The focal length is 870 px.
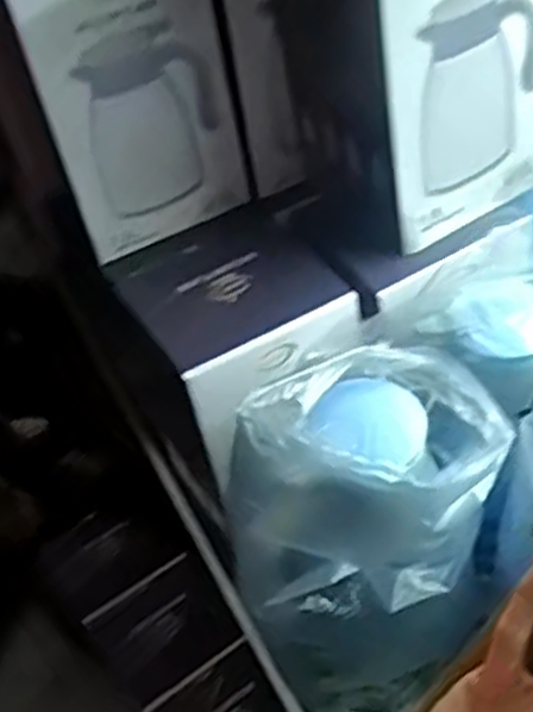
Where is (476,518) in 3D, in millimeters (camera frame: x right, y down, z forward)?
(152, 117, 635)

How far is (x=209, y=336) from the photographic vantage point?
0.688m

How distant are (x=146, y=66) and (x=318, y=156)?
178 mm

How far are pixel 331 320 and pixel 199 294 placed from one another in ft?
0.376

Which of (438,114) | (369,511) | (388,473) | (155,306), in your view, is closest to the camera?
(388,473)

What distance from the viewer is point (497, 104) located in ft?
2.209

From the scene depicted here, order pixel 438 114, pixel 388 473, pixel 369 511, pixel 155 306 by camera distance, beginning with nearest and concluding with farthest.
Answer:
pixel 388 473
pixel 369 511
pixel 438 114
pixel 155 306

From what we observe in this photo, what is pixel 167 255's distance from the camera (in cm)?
77.1

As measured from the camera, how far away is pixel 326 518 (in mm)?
586

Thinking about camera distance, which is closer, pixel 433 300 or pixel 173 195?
pixel 433 300

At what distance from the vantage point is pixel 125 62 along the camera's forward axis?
685 millimetres

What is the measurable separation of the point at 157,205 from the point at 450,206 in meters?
0.255

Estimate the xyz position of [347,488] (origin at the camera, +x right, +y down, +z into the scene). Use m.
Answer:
(0.053, 0.087, 0.576)

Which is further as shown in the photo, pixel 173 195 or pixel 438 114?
pixel 173 195

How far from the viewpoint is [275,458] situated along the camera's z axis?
480mm

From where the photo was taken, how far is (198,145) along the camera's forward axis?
75.5cm

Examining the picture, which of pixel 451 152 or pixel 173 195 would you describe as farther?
pixel 173 195

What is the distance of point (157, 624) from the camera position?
1.103 metres

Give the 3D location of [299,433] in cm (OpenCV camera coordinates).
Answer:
(1.7, 4.1, 46.0)

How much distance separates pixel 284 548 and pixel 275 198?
1.175ft

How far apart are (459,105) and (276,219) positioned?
0.204 metres

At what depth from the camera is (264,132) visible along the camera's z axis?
0.781m

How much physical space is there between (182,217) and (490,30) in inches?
12.16
